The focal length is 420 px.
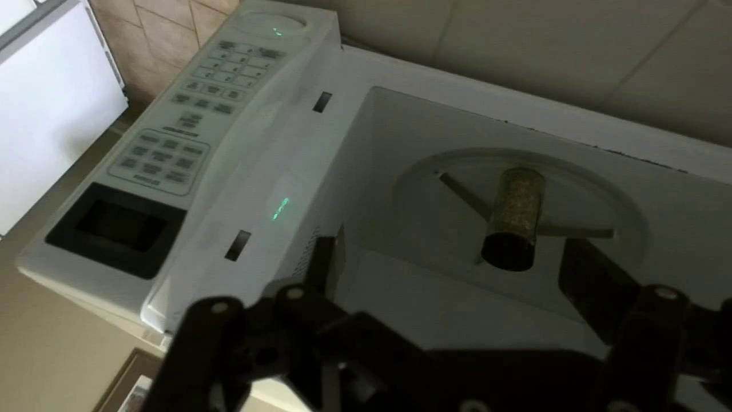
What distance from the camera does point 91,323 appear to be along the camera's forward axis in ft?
7.613

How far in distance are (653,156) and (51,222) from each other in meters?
0.447

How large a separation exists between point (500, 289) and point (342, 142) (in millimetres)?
406

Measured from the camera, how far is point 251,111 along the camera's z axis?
1.011 ft

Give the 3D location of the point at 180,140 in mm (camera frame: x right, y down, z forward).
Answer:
(-133, -48, 296)

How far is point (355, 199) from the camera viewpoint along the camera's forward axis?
468 millimetres

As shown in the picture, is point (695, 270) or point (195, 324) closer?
point (195, 324)

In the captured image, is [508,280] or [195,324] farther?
[508,280]

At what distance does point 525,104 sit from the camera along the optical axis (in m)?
0.366

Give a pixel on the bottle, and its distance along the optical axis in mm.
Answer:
(517, 206), 383 mm

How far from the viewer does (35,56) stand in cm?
148.1

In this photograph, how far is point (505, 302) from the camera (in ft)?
2.097

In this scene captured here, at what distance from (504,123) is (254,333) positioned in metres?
0.314

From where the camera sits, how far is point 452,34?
37.0 centimetres

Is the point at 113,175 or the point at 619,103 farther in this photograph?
the point at 619,103

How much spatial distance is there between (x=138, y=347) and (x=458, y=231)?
2332mm

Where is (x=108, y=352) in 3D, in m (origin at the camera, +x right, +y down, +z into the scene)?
(-1.402, 0.777, 2.260)

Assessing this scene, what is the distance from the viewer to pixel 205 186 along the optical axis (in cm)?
27.4
